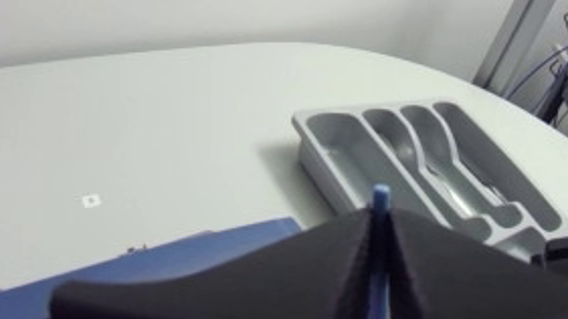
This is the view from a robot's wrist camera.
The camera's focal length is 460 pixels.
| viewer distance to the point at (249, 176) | 52.3 cm |
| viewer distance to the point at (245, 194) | 50.0 cm |
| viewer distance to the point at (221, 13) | 71.0 cm |
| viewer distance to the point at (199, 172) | 50.7 cm |
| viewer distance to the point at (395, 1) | 88.7 cm |
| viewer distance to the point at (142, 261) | 16.5 cm |
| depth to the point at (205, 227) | 45.3 cm |
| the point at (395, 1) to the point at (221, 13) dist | 38.9 cm |
